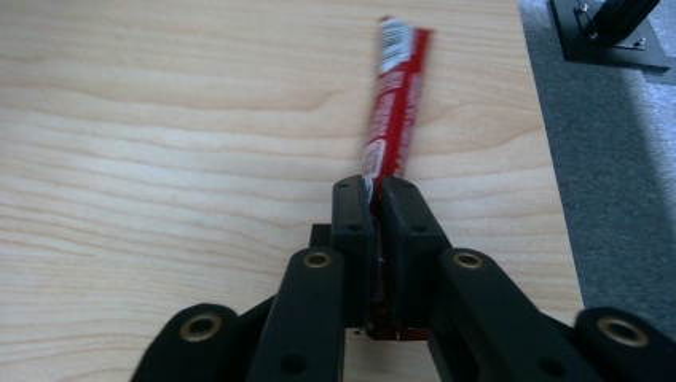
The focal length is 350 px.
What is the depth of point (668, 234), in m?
0.812
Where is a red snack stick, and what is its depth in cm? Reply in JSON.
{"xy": [404, 37], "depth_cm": 16.2}
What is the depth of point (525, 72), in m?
0.164
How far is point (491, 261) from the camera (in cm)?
7.1
